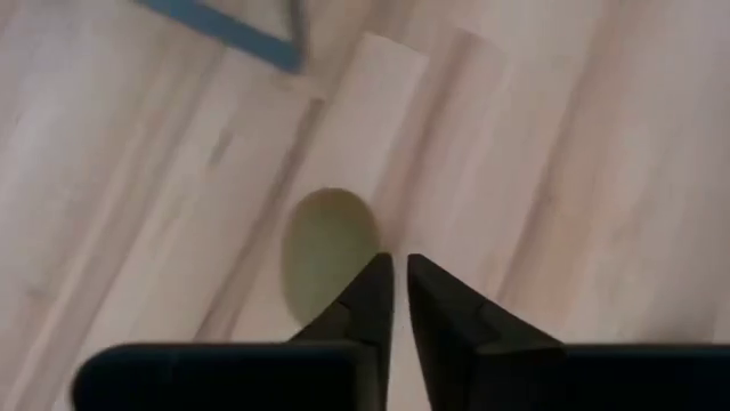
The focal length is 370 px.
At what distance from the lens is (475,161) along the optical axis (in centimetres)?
22.0

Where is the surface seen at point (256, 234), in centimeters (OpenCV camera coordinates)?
(-6.3, 1.4, 20.6)

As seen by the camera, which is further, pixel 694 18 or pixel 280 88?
pixel 694 18

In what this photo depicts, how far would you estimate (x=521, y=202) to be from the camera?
22.1cm

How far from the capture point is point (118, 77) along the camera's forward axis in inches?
8.01

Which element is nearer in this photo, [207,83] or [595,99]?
[207,83]

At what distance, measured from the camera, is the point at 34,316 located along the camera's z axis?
19.5 cm

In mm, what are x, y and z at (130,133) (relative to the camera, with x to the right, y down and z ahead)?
(-131, -42, 203)

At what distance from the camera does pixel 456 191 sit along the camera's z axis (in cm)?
21.8

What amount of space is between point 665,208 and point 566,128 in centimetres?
8.2

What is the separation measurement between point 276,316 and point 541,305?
0.156m

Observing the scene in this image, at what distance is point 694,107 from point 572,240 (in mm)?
120

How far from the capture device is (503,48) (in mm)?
224

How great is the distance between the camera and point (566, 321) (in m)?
0.221

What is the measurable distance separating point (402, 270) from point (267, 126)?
112mm

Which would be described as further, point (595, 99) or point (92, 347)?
point (595, 99)

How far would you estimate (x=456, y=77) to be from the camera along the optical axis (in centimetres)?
22.1

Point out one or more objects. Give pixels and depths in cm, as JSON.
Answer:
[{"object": "olive-brown oval fruit", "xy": [325, 257], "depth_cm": 20.7}]
